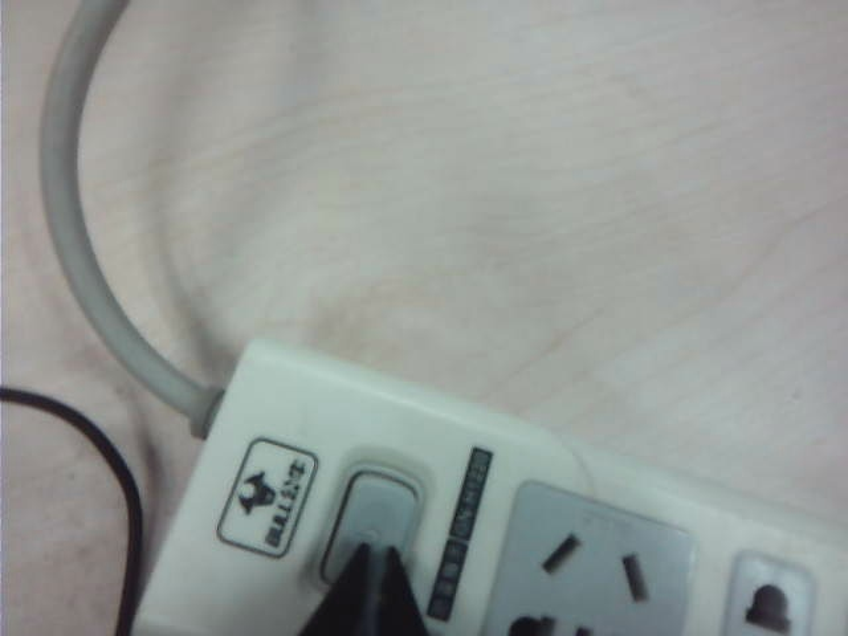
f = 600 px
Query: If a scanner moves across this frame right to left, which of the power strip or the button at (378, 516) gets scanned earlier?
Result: the power strip
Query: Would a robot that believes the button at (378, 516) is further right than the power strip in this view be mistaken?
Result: yes
